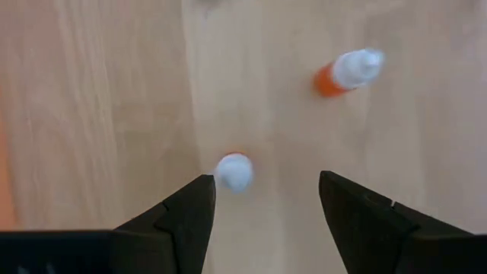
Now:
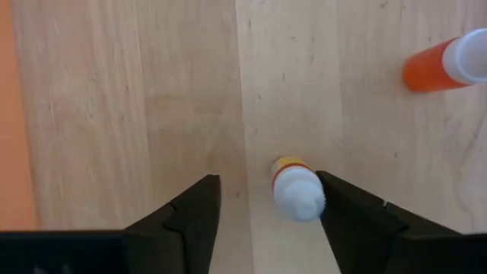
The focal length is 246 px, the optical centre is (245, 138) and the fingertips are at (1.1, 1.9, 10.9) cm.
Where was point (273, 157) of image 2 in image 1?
[220, 151]
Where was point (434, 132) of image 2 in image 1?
[341, 127]
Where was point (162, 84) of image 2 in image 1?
[126, 95]
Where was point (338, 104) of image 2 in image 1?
[267, 108]
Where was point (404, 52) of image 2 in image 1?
[314, 66]
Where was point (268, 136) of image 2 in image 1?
[214, 135]
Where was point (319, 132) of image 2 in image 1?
[253, 130]
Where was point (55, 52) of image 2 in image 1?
[31, 69]
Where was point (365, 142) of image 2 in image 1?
[290, 137]
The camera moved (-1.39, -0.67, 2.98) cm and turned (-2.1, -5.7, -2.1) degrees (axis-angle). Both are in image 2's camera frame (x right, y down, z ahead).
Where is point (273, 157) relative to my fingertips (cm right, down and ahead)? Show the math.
Same point in image 1: (220, 151)
Lens distortion: small
Corrected for the turn = (220, 151) rotated by (2.1, 5.7, 2.1) degrees = (244, 141)
Disparity in x = 244 − 273 = -29 px
Pixels from centre = 244 − 245 = -1 px
Depth = (focal length × move right − pixels from centre × move ahead) / disparity = (246 × (-1.39) − (-1) × 2.98) / (-29) = (-341.94 − (-2.98)) / (-29) = -338.96 / (-29) = 11.7 cm
Right of the camera = (x − centre x) × depth / focal length = (273 − 245) × 11.7 / 246 = 1.3 cm
Down from the camera = (y − centre y) × depth / focal length = (157 − 138) × 11.7 / 246 = 0.9 cm
Offset = (right, down, depth) − fingertips = (1.3, 0.9, 11.7) − (1.1, 1.9, 10.9) = (0.2, -1.0, 0.8) cm
Between the fingers? maybe
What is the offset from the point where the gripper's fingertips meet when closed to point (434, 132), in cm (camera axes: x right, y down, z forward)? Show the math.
Same point in image 1: (341, 127)
Lens distortion: small
Corrected for the turn = (341, 127) rotated by (2.1, 5.7, 2.1) degrees = (371, 121)
Disparity in x = 371 − 434 = -63 px
Pixels from centre = 371 − 245 = 126 px
Depth = (focal length × move right − pixels from centre × move ahead) / disparity = (246 × (-1.39) − 126 × 2.98) / (-63) = (-341.94 − 375.48) / (-63) = -717.42 / (-63) = 11.4 cm
Right of the camera = (x − centre x) × depth / focal length = (434 − 245) × 11.4 / 246 = 8.8 cm
Down from the camera = (y − centre y) × depth / focal length = (132 − 138) × 11.4 / 246 = -0.3 cm
Offset = (right, down, depth) − fingertips = (8.8, -0.3, 11.4) − (1.1, 1.9, 10.9) = (7.7, -2.2, 0.5) cm
Between the fingers? no
